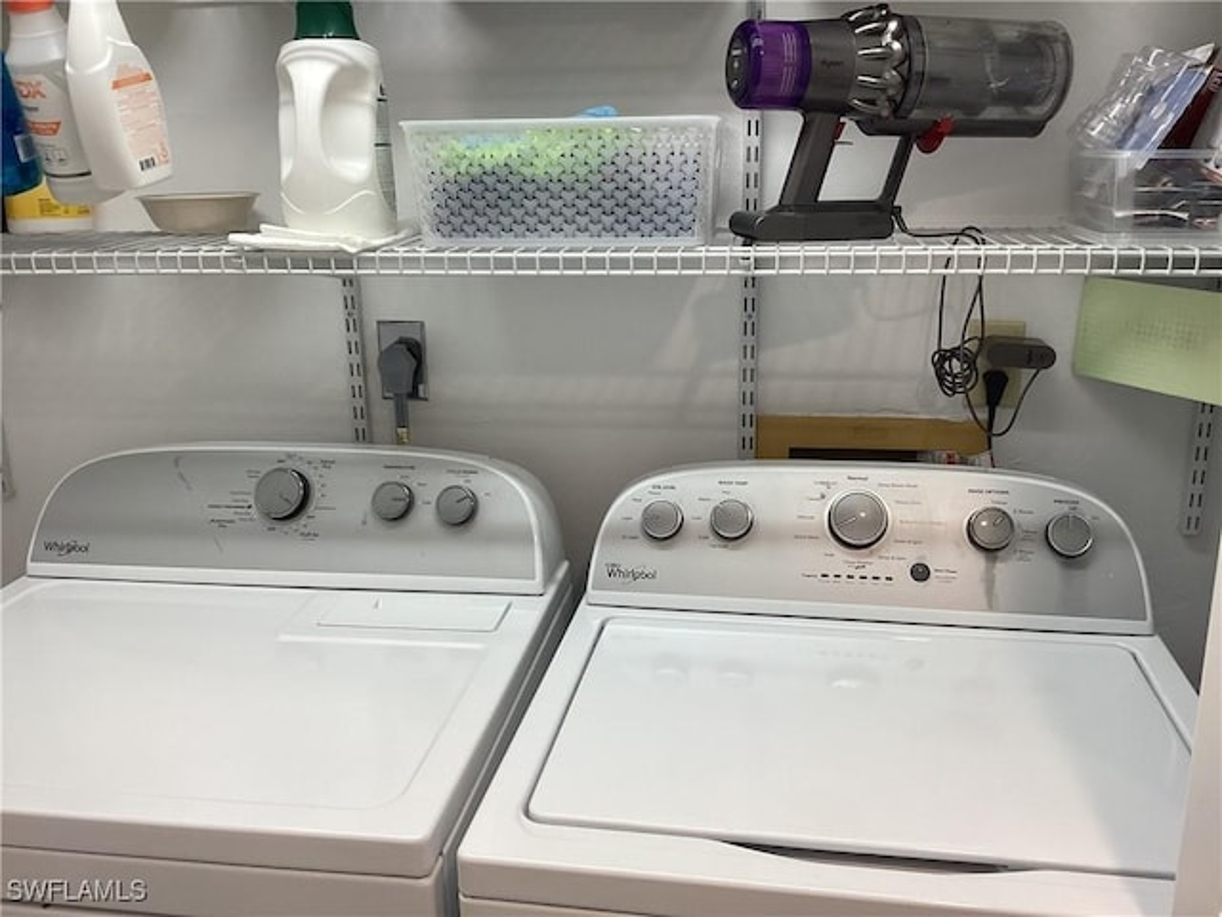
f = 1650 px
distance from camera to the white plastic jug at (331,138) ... 1.82 meters
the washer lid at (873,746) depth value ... 1.65 meters
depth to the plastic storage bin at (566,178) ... 1.80 meters
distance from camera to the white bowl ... 2.01 meters
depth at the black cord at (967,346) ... 2.06 meters
